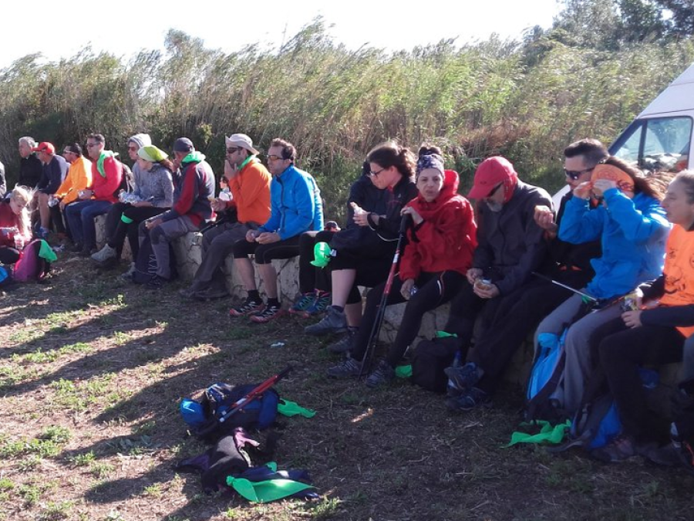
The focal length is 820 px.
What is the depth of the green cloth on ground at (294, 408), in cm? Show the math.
Edge pixels: (277, 405), (315, 415)
Actual size ~ 23.8 cm
Size in pixels = sqrt((315 - 277)**2 + (415 - 405)**2) = 39 px
Distance from the camera = focal length * actual size / size in pixels = 820 * 23.8 / 39 = 500.4 cm
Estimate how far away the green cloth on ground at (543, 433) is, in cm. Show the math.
Edge pixels: (511, 434), (569, 432)
Actual size ~ 30.2 cm
Size in pixels = sqrt((569 - 511)**2 + (434 - 432)**2) = 58 px
Distance from the camera = focal length * actual size / size in pixels = 820 * 30.2 / 58 = 427.0 cm
